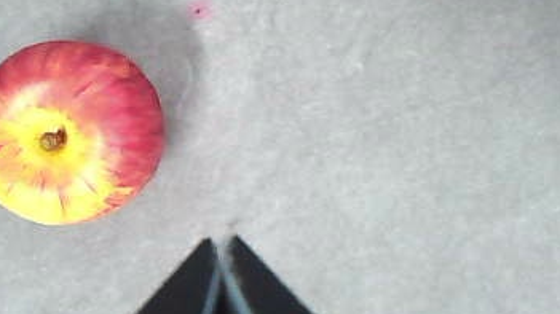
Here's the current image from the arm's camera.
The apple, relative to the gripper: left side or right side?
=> left
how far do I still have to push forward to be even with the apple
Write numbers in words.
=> one hundred thirty-six millimetres
